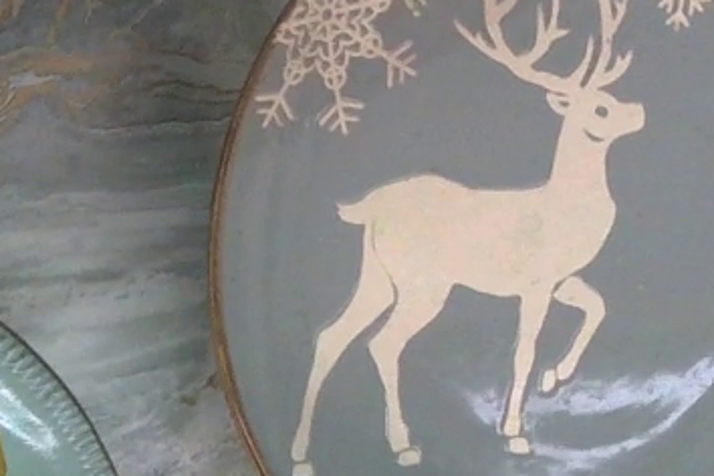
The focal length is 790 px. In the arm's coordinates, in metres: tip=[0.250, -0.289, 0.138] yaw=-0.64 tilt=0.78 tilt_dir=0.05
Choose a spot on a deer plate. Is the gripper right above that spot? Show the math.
Deer plate: pixel (535, 214)
Going straight down, the gripper lands at: (85, 305)
Error right in the picture ≈ 0.099 m
Error up in the picture ≈ 0.021 m
Picture right, in the arm's axes = (cos(yaw), sin(yaw)) = (cos(-0.64), sin(-0.64)) = (0.802, -0.597)
Picture up, in the arm's axes = (-sin(yaw), cos(yaw)) = (0.597, 0.802)
Move = error right · picture right + error up · picture up = 0.099 · (0.802, -0.597) + 0.021 · (0.597, 0.802) = (0.092, -0.042) m
Goal = tip + move = (0.250, -0.289) + (0.092, -0.042) = (0.342, -0.331) m
Length of the move = √(0.092² + (-0.042)²) = 0.101 m
Lined up (within 0.02 m)? 0.101 ≥ 0.02, so no
